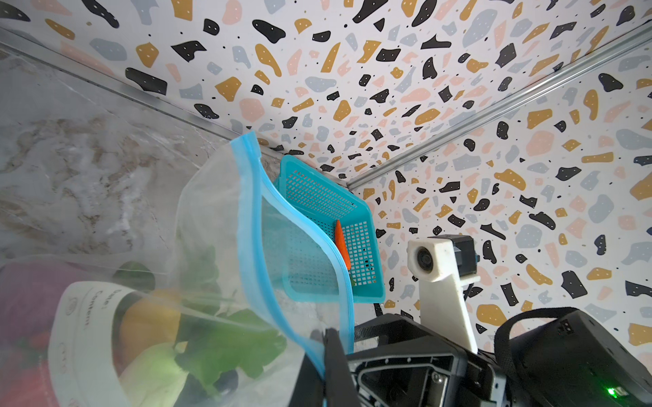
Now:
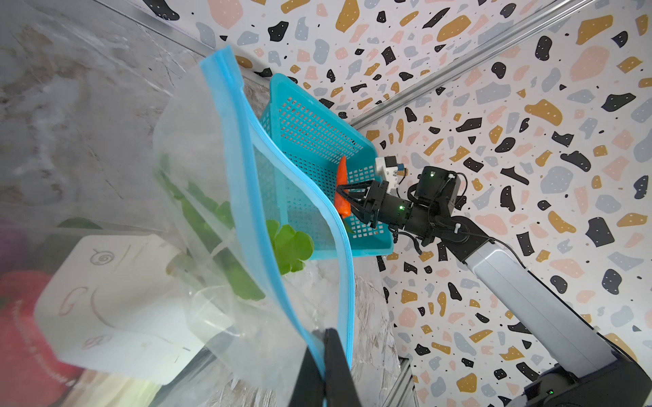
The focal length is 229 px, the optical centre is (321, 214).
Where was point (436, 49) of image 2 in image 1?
[415, 129]
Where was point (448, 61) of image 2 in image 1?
[427, 137]
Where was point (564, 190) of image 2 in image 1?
[536, 246]
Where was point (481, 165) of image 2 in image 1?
[463, 221]
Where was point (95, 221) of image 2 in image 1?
[146, 264]
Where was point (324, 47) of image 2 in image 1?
[324, 130]
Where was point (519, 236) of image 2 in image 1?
[503, 287]
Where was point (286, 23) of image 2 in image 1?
[296, 117]
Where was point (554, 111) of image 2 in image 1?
[518, 178]
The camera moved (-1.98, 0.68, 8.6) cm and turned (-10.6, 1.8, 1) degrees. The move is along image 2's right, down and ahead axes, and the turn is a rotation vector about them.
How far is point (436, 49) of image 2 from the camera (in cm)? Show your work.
Same point in image 1: (415, 129)
Lens distortion: small, but non-square pixels can throw off triangulation
Depth ≈ 54.2 cm
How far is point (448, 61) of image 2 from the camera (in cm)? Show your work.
Same point in image 1: (427, 137)
Lens distortion: small, but non-square pixels can throw off triangulation
Depth ≈ 59.3 cm
